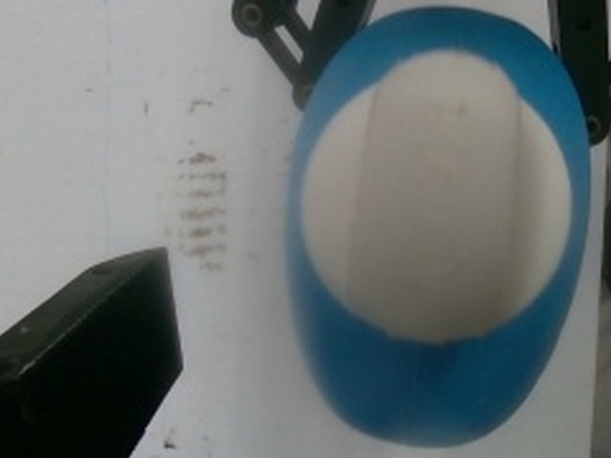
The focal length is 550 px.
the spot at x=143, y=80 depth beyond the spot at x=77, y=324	0.28 meters
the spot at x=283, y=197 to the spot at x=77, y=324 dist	0.27 meters
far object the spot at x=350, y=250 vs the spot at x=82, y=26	The spot at x=82, y=26
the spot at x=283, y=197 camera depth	0.34 meters
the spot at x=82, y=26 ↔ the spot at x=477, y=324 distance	0.37 meters
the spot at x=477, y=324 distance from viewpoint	0.07 meters
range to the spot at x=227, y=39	0.35 meters
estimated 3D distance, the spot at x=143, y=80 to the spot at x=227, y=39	0.06 meters
